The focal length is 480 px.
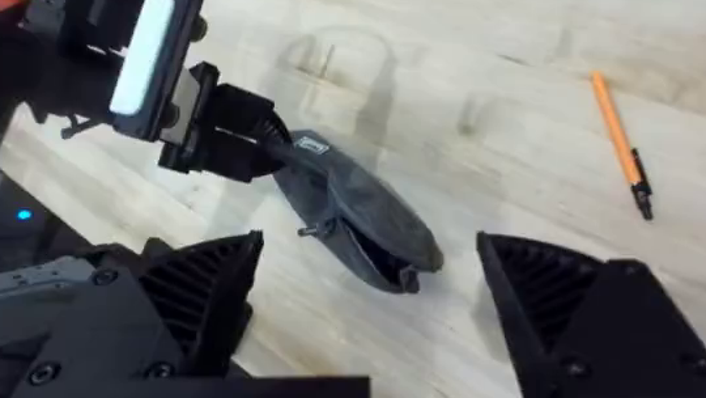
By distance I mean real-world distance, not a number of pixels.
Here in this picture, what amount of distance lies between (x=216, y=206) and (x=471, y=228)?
34.0cm

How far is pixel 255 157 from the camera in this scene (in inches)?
18.48

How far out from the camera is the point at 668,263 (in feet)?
1.316

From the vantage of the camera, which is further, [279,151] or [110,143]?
[110,143]

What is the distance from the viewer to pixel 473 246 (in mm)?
478

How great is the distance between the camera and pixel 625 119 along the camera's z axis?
1.413ft

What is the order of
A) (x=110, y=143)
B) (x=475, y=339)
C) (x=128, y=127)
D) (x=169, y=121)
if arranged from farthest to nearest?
(x=110, y=143), (x=475, y=339), (x=169, y=121), (x=128, y=127)

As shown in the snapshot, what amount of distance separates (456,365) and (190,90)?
1.175 feet

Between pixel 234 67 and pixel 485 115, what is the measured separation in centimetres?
35.3

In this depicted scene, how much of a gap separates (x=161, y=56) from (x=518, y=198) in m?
0.337

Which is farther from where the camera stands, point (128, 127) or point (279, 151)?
point (279, 151)

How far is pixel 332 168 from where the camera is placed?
0.468 m

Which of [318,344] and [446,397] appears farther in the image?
[318,344]

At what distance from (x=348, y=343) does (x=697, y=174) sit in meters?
0.371

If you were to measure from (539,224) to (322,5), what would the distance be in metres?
0.376

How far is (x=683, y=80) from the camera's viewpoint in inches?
16.31

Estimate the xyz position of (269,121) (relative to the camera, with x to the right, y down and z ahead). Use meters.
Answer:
(-0.082, -0.078, 0.479)

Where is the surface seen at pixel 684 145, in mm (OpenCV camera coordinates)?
(287, -46, 407)

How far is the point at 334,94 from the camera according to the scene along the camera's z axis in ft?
1.894

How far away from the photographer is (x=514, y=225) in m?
0.462

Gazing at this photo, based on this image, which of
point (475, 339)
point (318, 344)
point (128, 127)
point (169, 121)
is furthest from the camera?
point (318, 344)

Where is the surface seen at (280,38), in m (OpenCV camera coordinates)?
(-0.094, -0.209, 0.627)

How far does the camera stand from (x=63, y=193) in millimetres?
785
